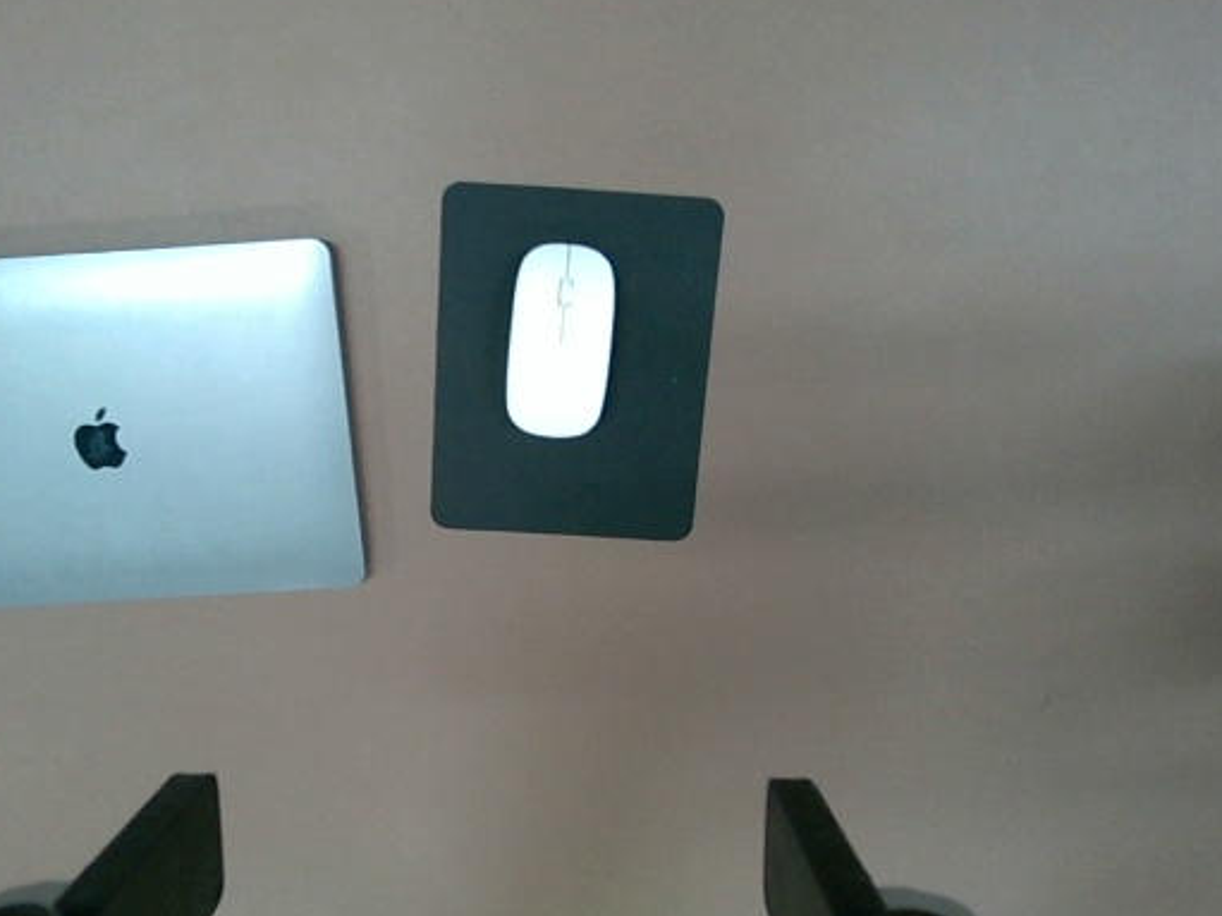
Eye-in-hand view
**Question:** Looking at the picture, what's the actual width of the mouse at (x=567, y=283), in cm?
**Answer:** 5.9 cm

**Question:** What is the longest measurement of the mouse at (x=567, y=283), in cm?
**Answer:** 11.0 cm

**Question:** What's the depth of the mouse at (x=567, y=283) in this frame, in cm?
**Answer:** 52.8 cm

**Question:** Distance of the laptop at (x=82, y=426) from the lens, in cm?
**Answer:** 55.7 cm

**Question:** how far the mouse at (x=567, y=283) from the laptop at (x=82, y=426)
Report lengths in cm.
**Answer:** 30.5 cm

